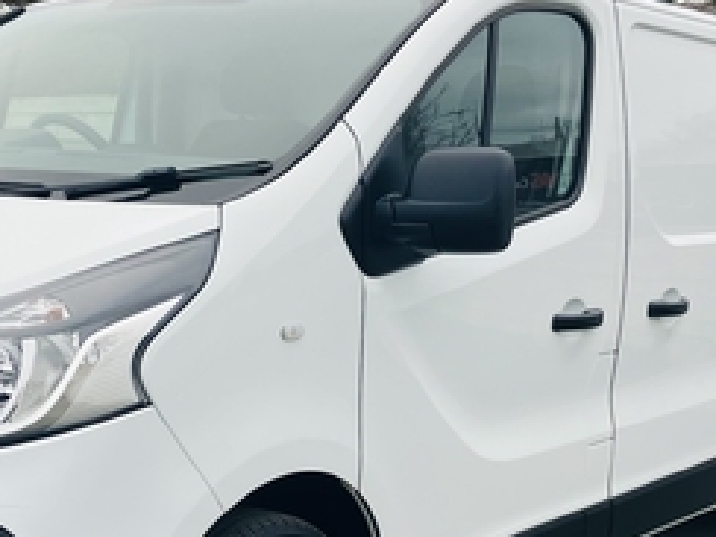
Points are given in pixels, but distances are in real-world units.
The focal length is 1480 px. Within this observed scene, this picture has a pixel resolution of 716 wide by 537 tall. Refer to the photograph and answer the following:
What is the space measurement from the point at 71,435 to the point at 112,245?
1.39 feet

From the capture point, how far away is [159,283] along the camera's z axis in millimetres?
2822

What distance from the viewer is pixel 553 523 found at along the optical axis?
3976 millimetres

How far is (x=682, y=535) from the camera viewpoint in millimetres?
6027

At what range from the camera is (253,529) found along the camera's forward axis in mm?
2945

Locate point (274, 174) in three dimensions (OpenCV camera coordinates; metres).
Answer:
(-0.18, -0.20, 3.16)

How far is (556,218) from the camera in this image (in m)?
3.95

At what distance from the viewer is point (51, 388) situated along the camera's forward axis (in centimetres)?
264

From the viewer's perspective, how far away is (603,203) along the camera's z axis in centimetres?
413

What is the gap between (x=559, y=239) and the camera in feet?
12.9

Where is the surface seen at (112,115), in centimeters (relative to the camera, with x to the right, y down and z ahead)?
(-61, -38, 368)

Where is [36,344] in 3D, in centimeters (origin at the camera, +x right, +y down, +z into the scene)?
(-58, 14, 265)

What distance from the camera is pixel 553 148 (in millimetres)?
4003
